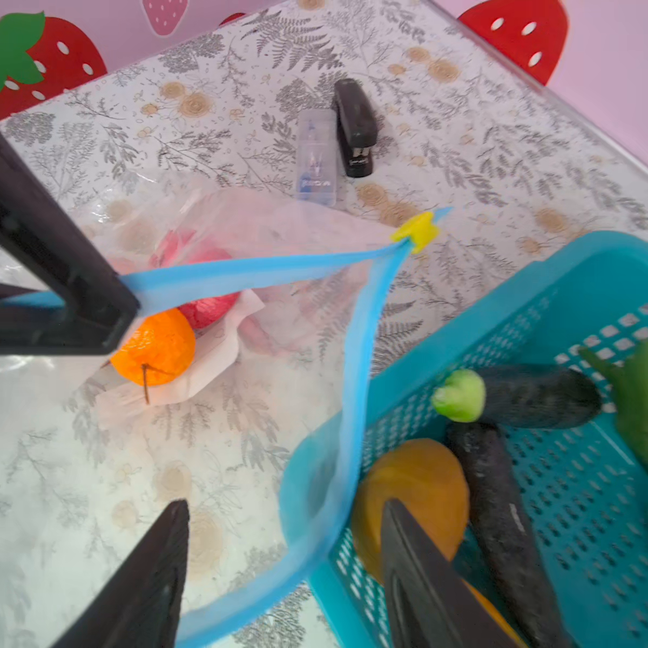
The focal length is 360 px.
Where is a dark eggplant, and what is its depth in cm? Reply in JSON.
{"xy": [500, 522], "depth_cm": 22.7}
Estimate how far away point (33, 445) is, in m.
0.291
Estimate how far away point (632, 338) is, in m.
0.237
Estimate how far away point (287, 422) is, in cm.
29.0
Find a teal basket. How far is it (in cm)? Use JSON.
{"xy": [608, 295], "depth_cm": 23.7}
